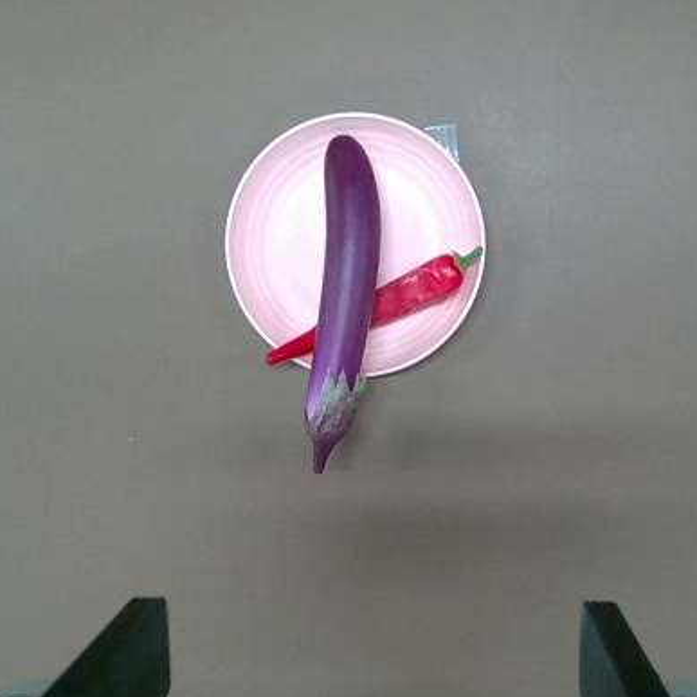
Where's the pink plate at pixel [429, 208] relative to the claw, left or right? right
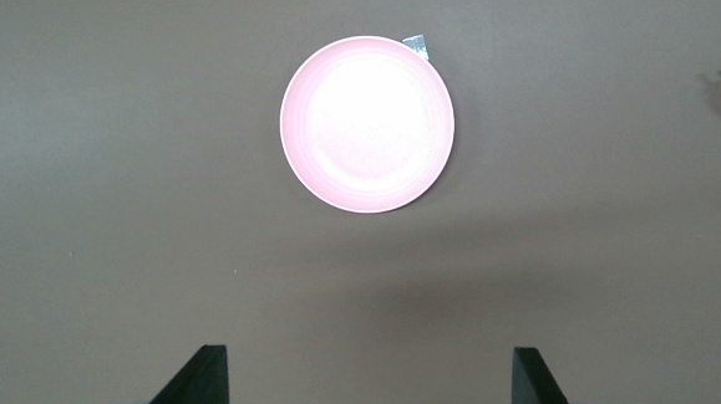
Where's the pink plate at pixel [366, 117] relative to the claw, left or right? left
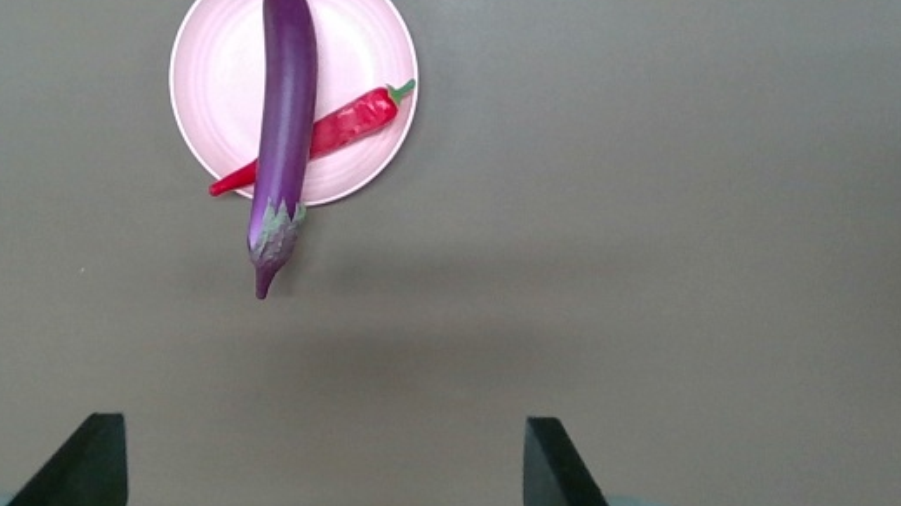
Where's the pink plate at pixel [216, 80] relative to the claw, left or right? left
